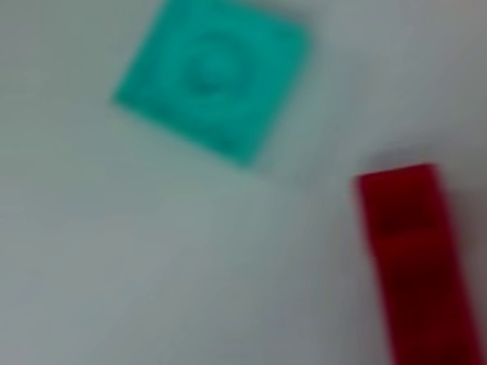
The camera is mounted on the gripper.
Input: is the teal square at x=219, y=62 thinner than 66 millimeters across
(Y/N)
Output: Y.
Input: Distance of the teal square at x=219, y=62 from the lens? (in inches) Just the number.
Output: 9.3
